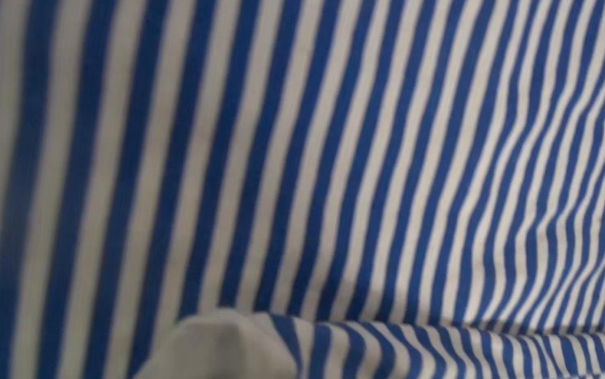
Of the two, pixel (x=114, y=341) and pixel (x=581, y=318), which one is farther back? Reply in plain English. When pixel (x=114, y=341) and pixel (x=581, y=318) are compared by camera distance, the farther is pixel (x=581, y=318).
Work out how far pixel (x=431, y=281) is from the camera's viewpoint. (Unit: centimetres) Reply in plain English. From where the picture was taken, pixel (x=431, y=281) is about 11.4 centimeters away.
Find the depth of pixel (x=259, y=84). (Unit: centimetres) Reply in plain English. The camera is separated from pixel (x=259, y=84) by 9.2 centimeters.
